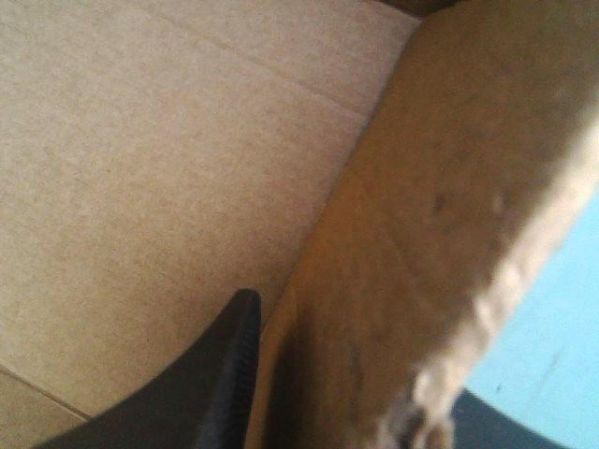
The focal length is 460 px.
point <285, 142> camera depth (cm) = 15.0
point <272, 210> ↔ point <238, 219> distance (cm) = 1.2
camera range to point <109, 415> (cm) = 6.6
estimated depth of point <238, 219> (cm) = 15.3
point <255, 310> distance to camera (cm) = 10.8
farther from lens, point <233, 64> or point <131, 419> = point <233, 64>
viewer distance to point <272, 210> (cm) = 15.2
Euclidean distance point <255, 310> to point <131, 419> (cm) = 4.5
